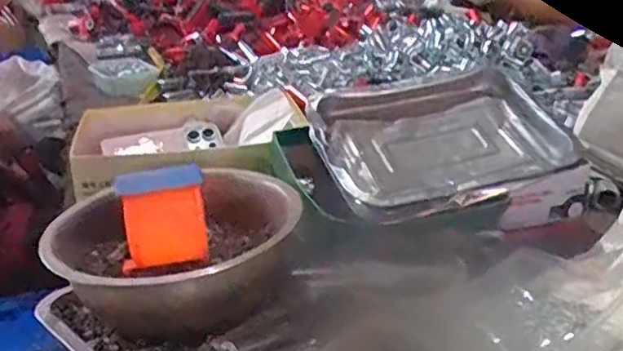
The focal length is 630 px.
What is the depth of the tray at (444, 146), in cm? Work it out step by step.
Edges: (321, 156), (552, 118)
True span ~ 25.2 cm
Apparent span = sqrt((552 - 321)**2 + (156 - 118)**2) = 234 px
Depth = focal length * true span / apparent span = 630 * 25.2 / 234 = 67.8 cm
